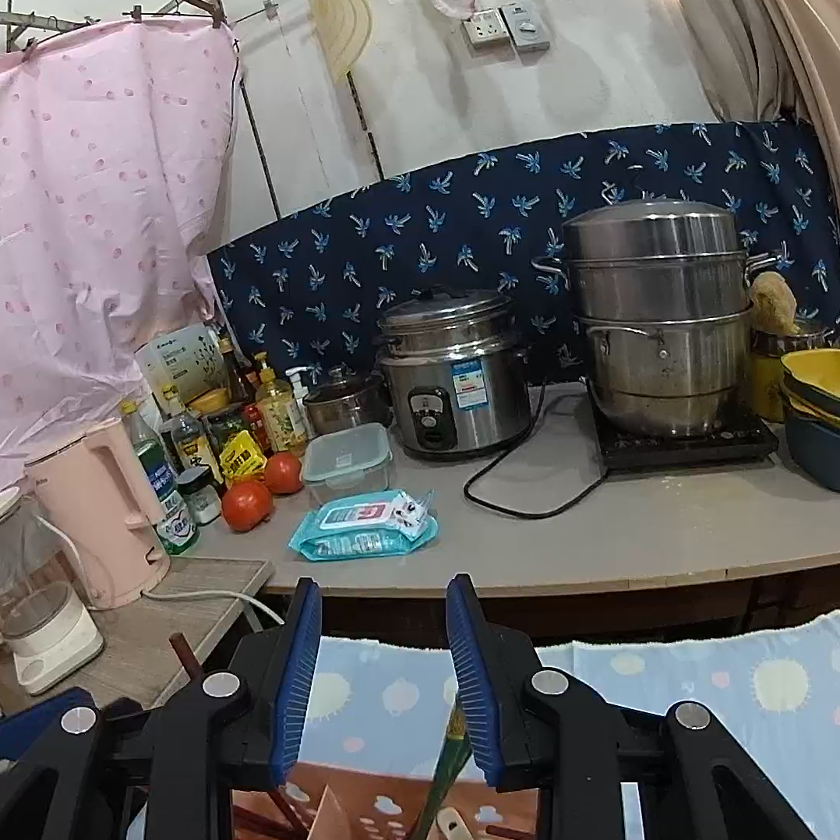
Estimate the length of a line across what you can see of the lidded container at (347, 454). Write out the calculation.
Actual size ≈ 14.6 cm
Edge pixels: (302, 474), (392, 453)
Apparent size = √((392 - 302)² + (474 - 453)²) = 92 px
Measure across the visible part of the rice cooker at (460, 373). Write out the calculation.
Actual size ≈ 23.0 cm
Edge pixels: (388, 390), (522, 359)
Apparent size = √((522 - 388)² + (390 - 359)²) = 138 px
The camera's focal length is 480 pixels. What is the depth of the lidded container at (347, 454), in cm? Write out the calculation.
Depth = focal length × actual size / apparent size = 480 × 14.6 / 92 = 76.2 cm
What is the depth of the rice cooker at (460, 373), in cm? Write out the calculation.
Depth = focal length × actual size / apparent size = 480 × 23.0 / 138 = 80.0 cm
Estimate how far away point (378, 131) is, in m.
0.91
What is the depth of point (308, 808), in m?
0.25
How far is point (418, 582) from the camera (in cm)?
55.4
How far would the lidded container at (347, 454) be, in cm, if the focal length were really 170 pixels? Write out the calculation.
Depth = focal length × actual size / apparent size = 170 × 14.6 / 92 = 27.0 cm
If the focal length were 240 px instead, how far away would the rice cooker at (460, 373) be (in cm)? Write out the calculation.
Depth = focal length × actual size / apparent size = 240 × 23.0 / 138 = 40.0 cm
